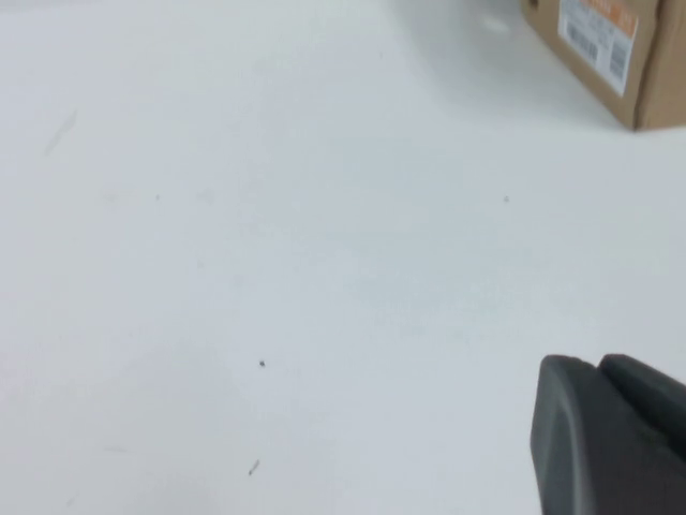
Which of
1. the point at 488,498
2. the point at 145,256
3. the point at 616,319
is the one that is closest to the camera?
the point at 488,498

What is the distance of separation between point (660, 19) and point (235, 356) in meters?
0.275

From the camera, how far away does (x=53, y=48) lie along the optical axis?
587 mm

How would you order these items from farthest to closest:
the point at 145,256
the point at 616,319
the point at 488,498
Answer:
1. the point at 145,256
2. the point at 616,319
3. the point at 488,498

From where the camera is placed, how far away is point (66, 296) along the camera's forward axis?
12.99 inches

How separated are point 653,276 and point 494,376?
92 mm

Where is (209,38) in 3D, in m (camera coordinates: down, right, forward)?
(-0.198, -0.112, 0.566)

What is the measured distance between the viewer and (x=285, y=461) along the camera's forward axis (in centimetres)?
24.3

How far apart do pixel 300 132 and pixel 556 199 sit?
172mm

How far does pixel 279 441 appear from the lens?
0.820 ft

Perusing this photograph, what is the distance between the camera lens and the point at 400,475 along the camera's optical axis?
233 mm

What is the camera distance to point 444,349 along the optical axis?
27.4 cm

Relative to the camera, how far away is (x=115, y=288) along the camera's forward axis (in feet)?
1.084

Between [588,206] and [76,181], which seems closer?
[588,206]

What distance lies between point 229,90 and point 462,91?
0.561ft

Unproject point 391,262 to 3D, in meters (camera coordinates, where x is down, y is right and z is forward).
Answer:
(-0.002, 0.026, 0.319)

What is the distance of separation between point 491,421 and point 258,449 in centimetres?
8.9

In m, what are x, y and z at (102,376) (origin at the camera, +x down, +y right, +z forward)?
(0.048, -0.104, 0.287)

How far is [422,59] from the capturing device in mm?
488

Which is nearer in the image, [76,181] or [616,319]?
[616,319]

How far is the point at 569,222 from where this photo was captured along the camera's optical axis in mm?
326

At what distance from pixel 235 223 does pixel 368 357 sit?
12.5 cm

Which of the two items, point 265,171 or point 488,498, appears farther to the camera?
point 265,171
